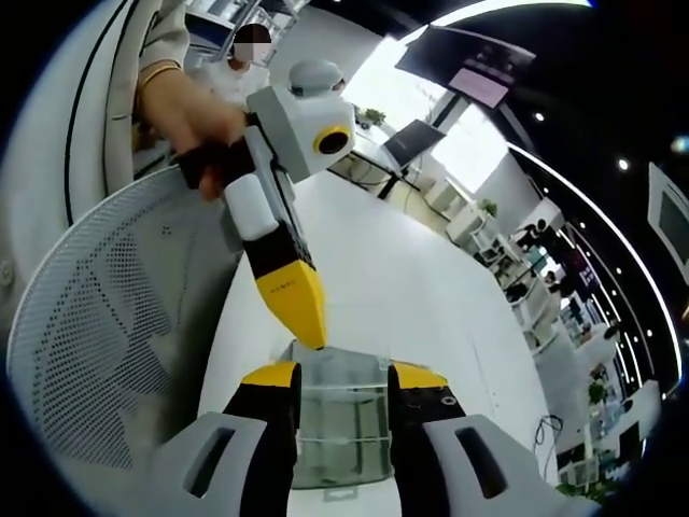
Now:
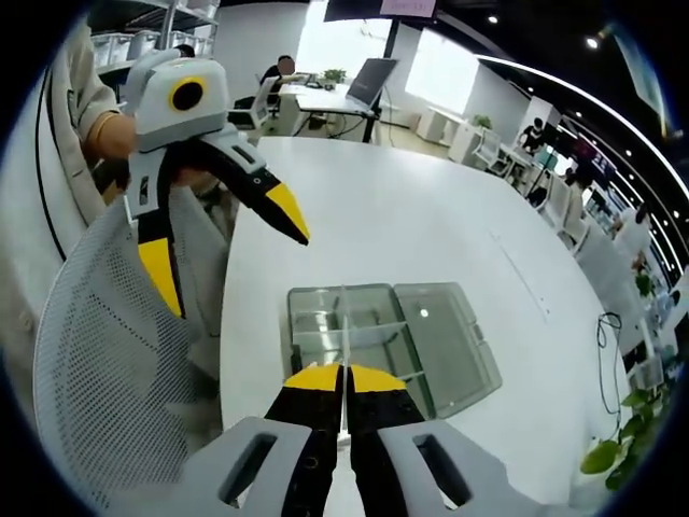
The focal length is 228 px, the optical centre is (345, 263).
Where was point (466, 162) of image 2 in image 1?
[460, 240]
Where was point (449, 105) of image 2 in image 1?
[465, 181]
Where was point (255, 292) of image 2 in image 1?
[253, 321]
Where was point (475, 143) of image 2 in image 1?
[475, 226]
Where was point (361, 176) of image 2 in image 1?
[372, 235]
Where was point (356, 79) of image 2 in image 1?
[397, 134]
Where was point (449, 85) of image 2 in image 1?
[472, 163]
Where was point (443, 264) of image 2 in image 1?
[419, 344]
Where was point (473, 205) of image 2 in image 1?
[458, 293]
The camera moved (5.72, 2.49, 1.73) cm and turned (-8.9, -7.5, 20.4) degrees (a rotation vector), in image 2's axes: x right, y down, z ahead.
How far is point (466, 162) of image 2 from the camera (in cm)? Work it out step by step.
In image 1: (460, 240)
Lens distortion: too large to triangulate
Estimated depth: about 311.4 cm
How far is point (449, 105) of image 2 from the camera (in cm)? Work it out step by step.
In image 1: (465, 181)
Lens distortion: too large to triangulate
Estimated depth: about 377.5 cm
